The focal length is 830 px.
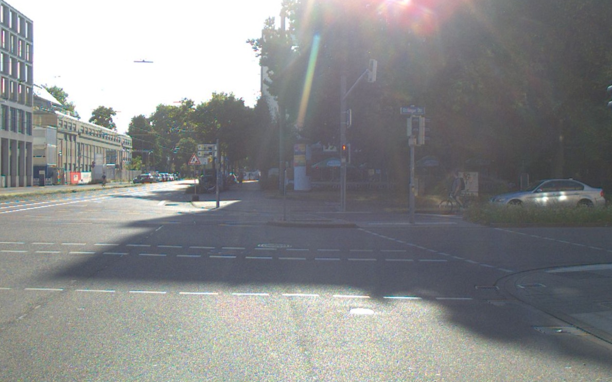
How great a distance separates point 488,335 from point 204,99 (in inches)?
2770

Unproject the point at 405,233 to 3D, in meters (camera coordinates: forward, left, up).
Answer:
(22.32, -2.67, -1.08)

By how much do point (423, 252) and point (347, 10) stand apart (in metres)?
29.6

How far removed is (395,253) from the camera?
17.4 m

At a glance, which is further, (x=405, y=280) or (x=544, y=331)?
(x=405, y=280)

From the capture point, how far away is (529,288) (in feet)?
40.4

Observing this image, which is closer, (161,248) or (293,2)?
(161,248)

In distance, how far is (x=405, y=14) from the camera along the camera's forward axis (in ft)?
147

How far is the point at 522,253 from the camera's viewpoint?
17605 millimetres

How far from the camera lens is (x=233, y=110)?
75.4 meters

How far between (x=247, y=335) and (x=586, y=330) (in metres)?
3.71

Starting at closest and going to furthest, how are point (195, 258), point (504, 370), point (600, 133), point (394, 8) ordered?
point (504, 370) < point (195, 258) < point (600, 133) < point (394, 8)

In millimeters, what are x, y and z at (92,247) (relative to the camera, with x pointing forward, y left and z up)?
(17484, 4522, -1128)

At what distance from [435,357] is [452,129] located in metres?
40.3

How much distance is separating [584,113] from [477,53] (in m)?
6.60

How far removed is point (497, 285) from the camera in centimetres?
1288

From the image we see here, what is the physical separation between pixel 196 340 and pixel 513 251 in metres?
11.4

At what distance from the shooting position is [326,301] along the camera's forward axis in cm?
1075

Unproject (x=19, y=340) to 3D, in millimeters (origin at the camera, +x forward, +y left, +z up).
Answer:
(7820, 2716, -1347)

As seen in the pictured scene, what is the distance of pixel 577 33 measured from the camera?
43.6 meters

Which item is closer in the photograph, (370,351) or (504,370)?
(504,370)

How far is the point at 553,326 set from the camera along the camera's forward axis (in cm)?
948

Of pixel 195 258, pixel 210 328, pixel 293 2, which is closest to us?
pixel 210 328
